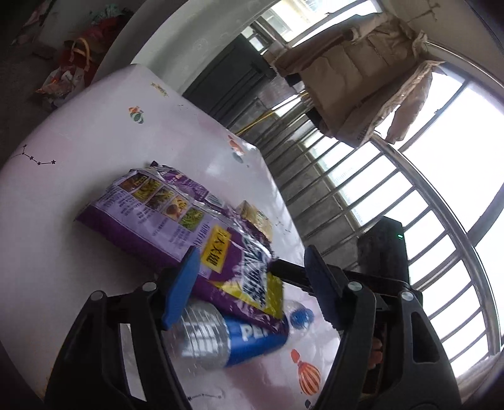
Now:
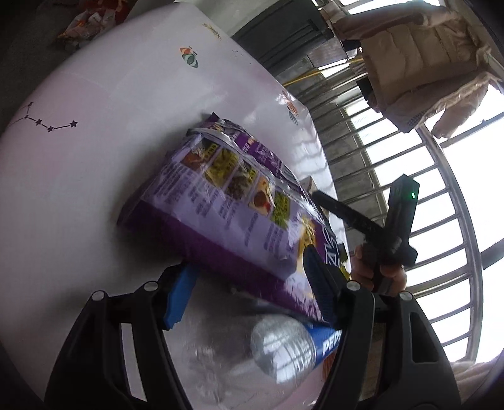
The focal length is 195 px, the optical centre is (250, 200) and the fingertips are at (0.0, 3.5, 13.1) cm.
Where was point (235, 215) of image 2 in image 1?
[150, 218]
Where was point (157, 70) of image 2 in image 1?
[110, 127]
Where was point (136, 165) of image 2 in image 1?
[93, 189]
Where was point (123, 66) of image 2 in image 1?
[85, 124]
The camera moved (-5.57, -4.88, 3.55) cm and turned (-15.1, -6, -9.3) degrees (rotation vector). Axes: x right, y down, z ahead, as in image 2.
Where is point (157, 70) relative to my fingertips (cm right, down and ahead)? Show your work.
Match in image 1: (110, 127)
Lens distortion: noticeable, but triangulation still works here
Without the rotation = (110, 127) rotated by (15.1, 6, 9.3) degrees = (138, 45)
Disparity in y = 45 - 70 = -25 px
Pixels from centre = 45 - 200 = -155 px
Depth = (focal length * move down - pixels from centre * move ahead) / disparity = (195 * (-4.88) - (-155) * 3.55) / (-25) = (-951.6 - (-550.25)) / (-25) = -401.35 / (-25) = 16.1 cm
Right of the camera ~ -10.2 cm
Down from the camera ~ -14.4 cm
From the fingertips = (right, down, depth) - fingertips = (-10.2, -14.4, 16.1) - (0.0, 3.5, 13.1) = (-10.2, -17.9, 3.0) cm
Between the fingers? no
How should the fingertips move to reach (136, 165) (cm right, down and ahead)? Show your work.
Match in image 1: (93, 189)
Lens distortion: too large to triangulate
Depth by eye ~ 11.6 cm
Right of the camera ~ -7.8 cm
Down from the camera ~ -2.4 cm
From the fingertips = (right, down, depth) - fingertips = (-7.8, -2.4, 11.6) - (0.0, 3.5, 13.1) = (-7.8, -5.9, -1.5) cm
Between the fingers? no
